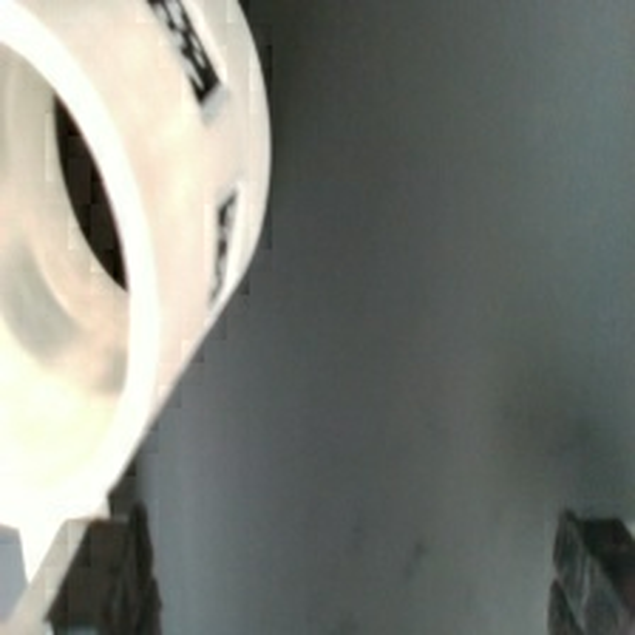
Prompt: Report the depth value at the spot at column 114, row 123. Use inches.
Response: Approx. 3.3 in

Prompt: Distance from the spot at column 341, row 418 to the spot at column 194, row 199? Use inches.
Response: Approx. 4.5 in

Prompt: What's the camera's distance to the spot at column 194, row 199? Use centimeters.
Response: Approx. 10.7 cm

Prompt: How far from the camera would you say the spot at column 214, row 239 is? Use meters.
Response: Approx. 0.120 m

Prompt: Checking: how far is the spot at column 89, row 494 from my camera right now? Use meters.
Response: Approx. 0.088 m

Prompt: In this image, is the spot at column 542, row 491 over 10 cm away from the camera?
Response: Yes

